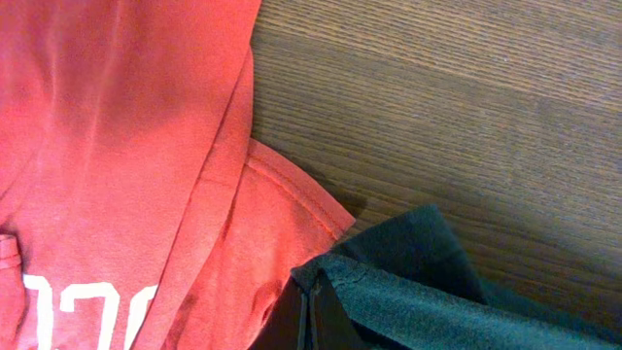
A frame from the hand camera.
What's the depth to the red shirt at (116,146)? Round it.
16 cm
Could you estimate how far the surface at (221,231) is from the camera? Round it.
17 cm
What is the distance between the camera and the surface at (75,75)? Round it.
16 cm
